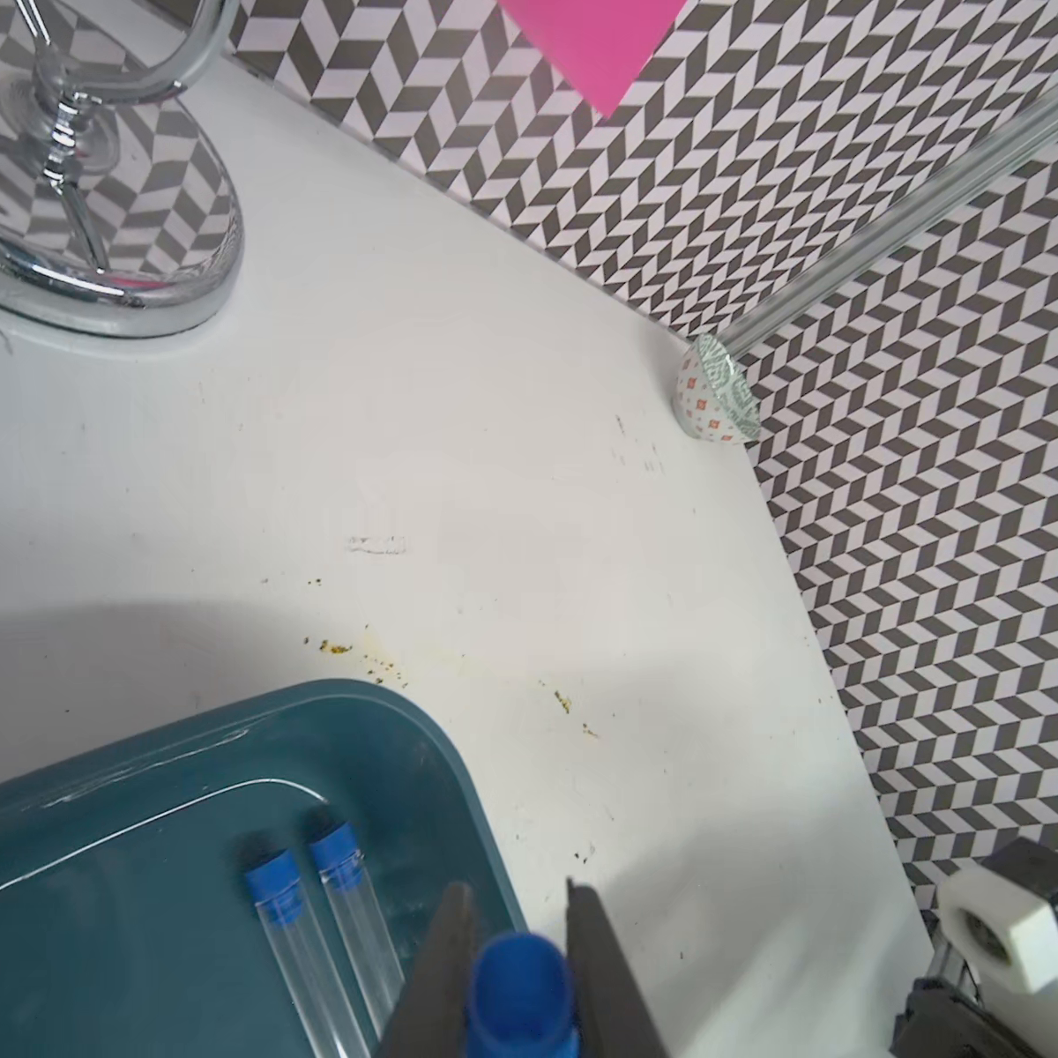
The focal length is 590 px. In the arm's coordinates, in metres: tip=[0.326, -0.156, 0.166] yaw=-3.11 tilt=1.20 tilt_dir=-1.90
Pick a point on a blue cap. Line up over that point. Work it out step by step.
Blue cap: pixel (521, 1011)
Spot straight below the gripper: (170, 934)
Gap right in the image: about -0.009 m (as if seen from straight overhead; perspective puts the point's pixel right of the landing spot)
Gap up in the image: about -0.014 m
Image right, in the arm's axes = (cos(yaw), sin(yaw)) = (cos(-3.11), sin(-3.11)) = (-1.000, -0.032)
Image up, in the arm's axes = (-sin(yaw), cos(yaw)) = (0.032, -1.000)
Move = gap right * image right + gap up * image up = -0.009 * (-1.000, -0.032) + (-0.014) * (0.032, -1.000) = (0.009, 0.014) m
New position = tip + move = (0.326, -0.156) + (0.009, 0.014) = (0.335, -0.142) m
Distance to move = sqrt(0.009^2 + 0.014^2) = 0.017 m
Already lined up (within 0.02 m)? 0.017 < 0.02, so yes
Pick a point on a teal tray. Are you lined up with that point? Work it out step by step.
Teal tray: pixel (50, 923)
Spot straight below the gripper: (170, 934)
Gap right in the image: about -0.034 m
Gap up in the image: about 0.002 m
Image right, in the arm's axes = (cos(yaw), sin(yaw)) = (cos(-3.11), sin(-3.11)) = (-1.000, -0.032)
Image up, in the arm's axes = (-sin(yaw), cos(yaw)) = (0.032, -1.000)
Move = gap right * image right + gap up * image up = -0.034 * (-1.000, -0.032) + 0.002 * (0.032, -1.000) = (0.034, -0.001) m
New position = tip + move = (0.326, -0.156) + (0.034, -0.001) = (0.360, -0.157) m
Distance to move = sqrt(0.034^2 + (-0.001)^2) = 0.034 m
Lined up (within 0.02 m)? 0.034 >= 0.02, so no
